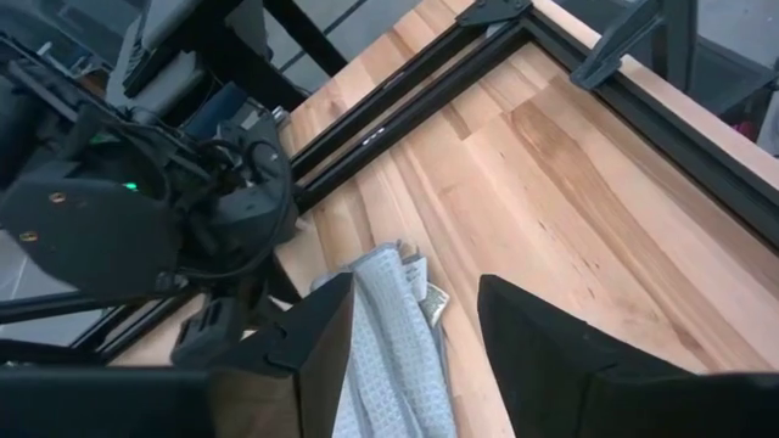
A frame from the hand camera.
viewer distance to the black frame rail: 37.9 centimetres
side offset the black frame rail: 11.8 centimetres to the right
